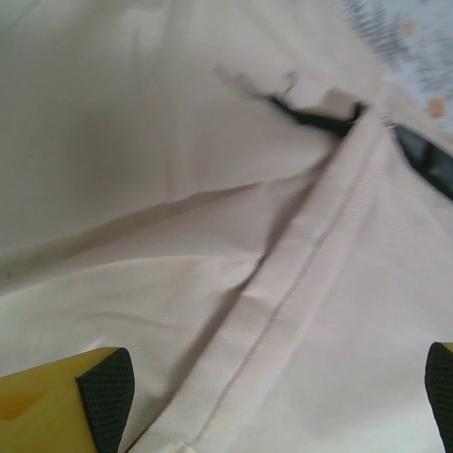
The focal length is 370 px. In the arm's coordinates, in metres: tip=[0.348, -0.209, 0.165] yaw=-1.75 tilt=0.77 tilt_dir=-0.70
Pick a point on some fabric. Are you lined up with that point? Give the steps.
Fabric: pixel (278, 271)
Going straight down, the gripper lands at: (198, 335)
Gap right in the picture: about 0.043 m
Gap up in the picture: about 0.030 m
Picture right, in the arm's axes = (cos(yaw), sin(yaw)) = (cos(-1.75), sin(-1.75)) = (-0.178, -0.984)
Picture up, in the arm's axes = (-sin(yaw), cos(yaw)) = (0.984, -0.178)
Move = gap right * picture right + gap up * picture up = 0.043 * (-0.178, -0.984) + 0.030 * (0.984, -0.178) = (0.022, -0.048) m
Target = tip + move = (0.348, -0.209) + (0.022, -0.048) = (0.370, -0.257) m
Distance to move = sqrt(0.022^2 + (-0.048)^2) = 0.053 m
Lined up (within 0.02 m)? 0.053 >= 0.02, so no
